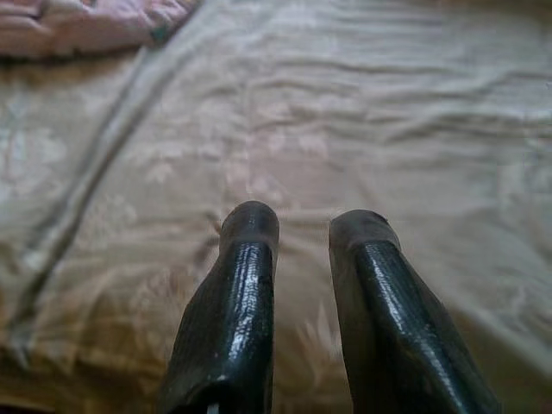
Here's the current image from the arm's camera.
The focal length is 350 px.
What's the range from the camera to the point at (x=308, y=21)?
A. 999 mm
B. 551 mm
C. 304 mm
B
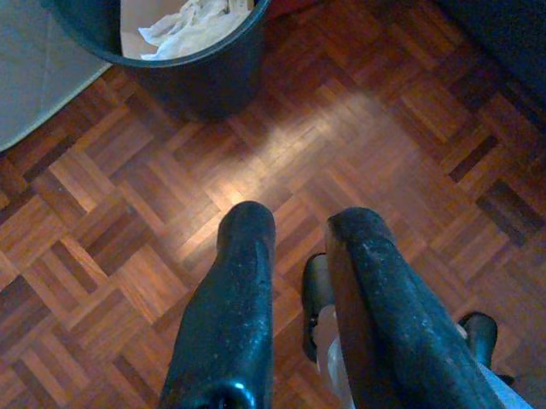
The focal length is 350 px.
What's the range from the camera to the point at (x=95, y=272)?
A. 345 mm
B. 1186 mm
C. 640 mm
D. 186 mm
C
